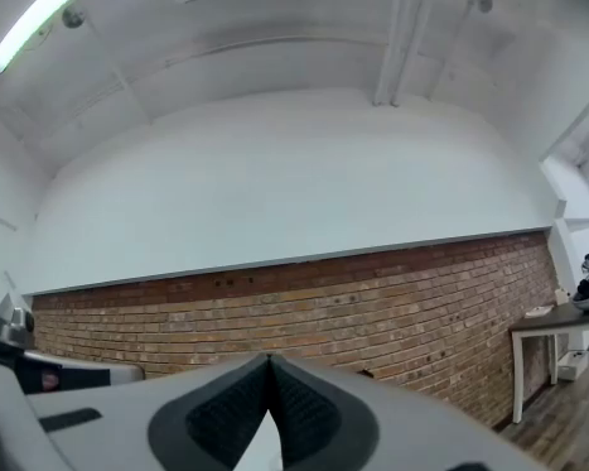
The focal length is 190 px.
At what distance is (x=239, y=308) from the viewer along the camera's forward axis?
0.936 meters

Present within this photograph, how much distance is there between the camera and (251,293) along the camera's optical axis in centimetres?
97.6

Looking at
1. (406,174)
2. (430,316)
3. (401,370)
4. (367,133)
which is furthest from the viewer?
(367,133)

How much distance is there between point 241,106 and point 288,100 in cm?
41.8

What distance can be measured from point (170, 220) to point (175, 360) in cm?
82.8

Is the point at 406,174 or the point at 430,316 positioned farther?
the point at 406,174

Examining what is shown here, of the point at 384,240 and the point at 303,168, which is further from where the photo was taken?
the point at 303,168

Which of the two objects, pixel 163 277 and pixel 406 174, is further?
pixel 406 174

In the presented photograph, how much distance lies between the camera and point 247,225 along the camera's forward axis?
1.002 m

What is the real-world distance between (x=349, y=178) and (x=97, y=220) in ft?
6.082

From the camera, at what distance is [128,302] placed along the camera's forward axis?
910mm

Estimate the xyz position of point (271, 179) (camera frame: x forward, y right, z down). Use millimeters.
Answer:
(1147, -133, -339)

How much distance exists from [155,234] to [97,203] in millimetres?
843

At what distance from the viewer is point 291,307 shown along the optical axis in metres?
0.950

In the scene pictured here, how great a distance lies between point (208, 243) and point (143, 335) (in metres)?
0.716

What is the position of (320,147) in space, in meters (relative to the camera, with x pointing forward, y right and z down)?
(1.289, 0.188, -0.607)

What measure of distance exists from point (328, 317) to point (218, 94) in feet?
6.975

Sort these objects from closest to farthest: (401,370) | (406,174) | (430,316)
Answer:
(401,370)
(430,316)
(406,174)

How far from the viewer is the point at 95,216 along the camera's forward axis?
1.054m

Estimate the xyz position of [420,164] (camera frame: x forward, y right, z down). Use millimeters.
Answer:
(1268, 911, -524)

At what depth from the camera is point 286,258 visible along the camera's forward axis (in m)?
0.929

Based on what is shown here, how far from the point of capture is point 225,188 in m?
1.117

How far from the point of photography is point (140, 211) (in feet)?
3.463
